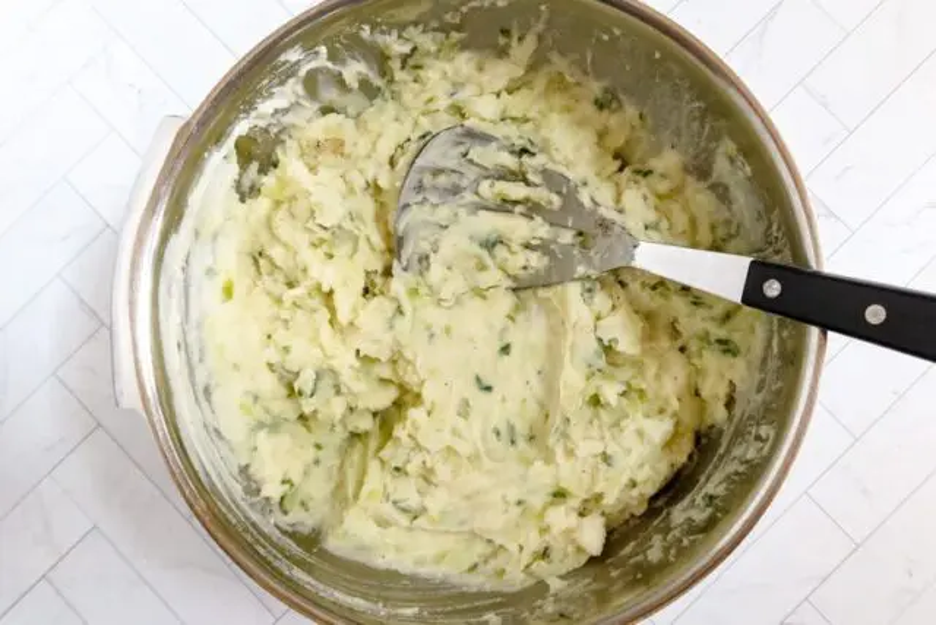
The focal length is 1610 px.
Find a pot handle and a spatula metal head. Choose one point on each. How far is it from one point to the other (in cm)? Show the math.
Pot handle: at (126, 265), depth ~ 55.1 cm
Spatula metal head: at (555, 205), depth ~ 59.2 cm
Difference across the image ~ 15.1 cm
Depth difference = 59.2 - 55.1 = 4.1 cm
Straight-line distance = sqrt(difference across the image**2 + depth difference**2) = sqrt(15.1**2 + 4.1**2) = 15.6 cm
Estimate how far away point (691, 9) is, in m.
0.63
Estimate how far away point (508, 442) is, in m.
0.59
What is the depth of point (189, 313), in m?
0.58
